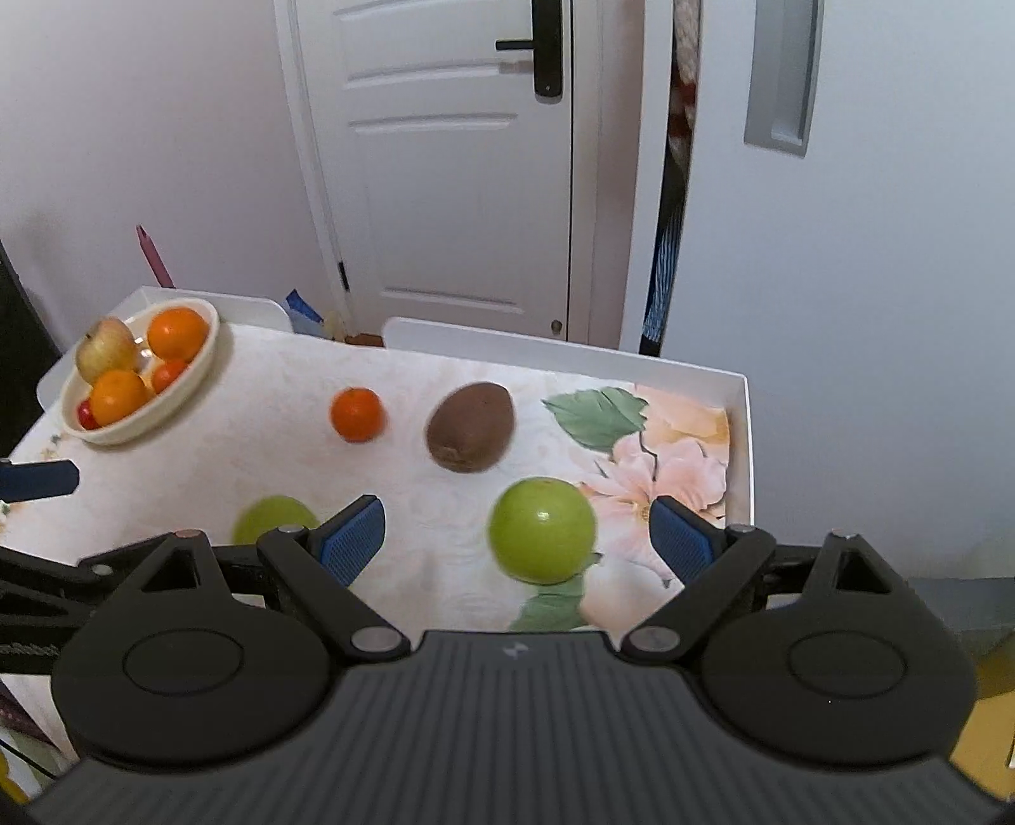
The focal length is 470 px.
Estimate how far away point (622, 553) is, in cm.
24.3
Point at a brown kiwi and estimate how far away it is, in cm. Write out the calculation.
Position in the image: (471, 427)
Opposite edges: (425, 427), (515, 427)
Size in the image = 515 − 425 = 90 px
Physical size ≈ 5.5 cm
Depth = focal length × physical size / size in the image = 470 × 5.5 / 90 = 28.7 cm
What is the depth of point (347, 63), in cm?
96.9
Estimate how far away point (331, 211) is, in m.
1.316
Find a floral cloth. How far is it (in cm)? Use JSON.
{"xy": [660, 445], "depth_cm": 29.3}
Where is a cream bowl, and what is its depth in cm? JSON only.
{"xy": [203, 365], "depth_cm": 34.6}
